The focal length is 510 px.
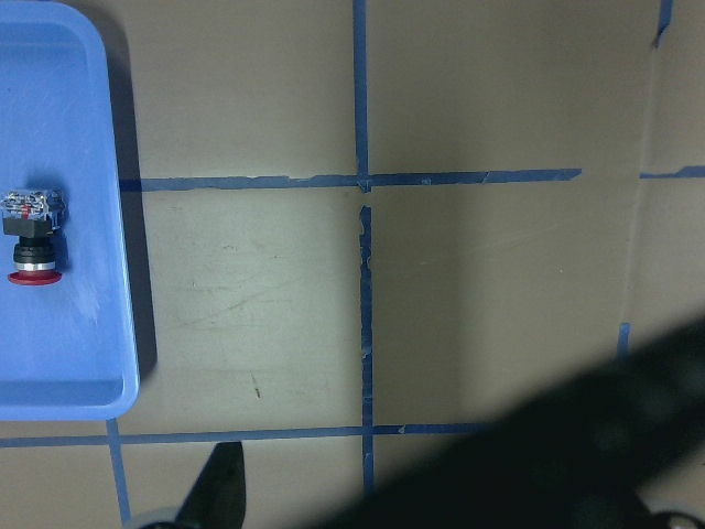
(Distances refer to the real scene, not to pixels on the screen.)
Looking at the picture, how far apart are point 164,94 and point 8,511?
43.2 cm

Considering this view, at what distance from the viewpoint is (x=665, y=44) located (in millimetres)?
411

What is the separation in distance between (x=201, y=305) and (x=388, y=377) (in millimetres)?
182

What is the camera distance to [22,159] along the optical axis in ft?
1.35

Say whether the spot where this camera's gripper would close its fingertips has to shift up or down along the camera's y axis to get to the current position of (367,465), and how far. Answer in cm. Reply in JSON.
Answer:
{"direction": "down", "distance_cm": 13.7}

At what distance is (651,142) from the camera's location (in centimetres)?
43.0

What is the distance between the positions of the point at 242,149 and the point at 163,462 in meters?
0.31

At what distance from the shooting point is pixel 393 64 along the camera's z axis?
40.6 centimetres

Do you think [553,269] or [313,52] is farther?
[553,269]

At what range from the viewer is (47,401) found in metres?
0.45

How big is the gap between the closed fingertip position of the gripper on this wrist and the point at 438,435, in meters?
0.36

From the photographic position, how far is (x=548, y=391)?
1.599ft

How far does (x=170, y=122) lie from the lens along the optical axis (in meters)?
0.41

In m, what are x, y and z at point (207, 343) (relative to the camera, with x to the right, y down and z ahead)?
(-0.133, 0.069, 0.460)

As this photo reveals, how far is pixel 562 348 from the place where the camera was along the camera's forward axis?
47.6 cm

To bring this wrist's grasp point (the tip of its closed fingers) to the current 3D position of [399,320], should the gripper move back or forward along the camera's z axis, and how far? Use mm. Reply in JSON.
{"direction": "forward", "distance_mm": 302}

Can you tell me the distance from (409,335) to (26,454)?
379mm

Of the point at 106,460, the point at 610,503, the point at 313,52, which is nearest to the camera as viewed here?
the point at 610,503

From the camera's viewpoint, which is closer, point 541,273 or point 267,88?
point 267,88

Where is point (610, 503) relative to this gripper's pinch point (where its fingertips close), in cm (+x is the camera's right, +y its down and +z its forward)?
(4.4, -0.5, -4.7)

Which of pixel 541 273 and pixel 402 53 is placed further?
pixel 541 273

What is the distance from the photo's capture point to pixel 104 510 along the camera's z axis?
50.1cm

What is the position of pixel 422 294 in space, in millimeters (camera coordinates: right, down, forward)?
(60, 25, 457)

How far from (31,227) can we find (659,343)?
55.5 cm

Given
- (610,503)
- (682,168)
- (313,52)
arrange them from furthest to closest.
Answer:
(682,168) → (313,52) → (610,503)

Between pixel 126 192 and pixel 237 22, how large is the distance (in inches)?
6.43

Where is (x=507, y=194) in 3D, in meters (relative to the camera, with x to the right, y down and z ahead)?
(0.130, -0.062, 0.437)
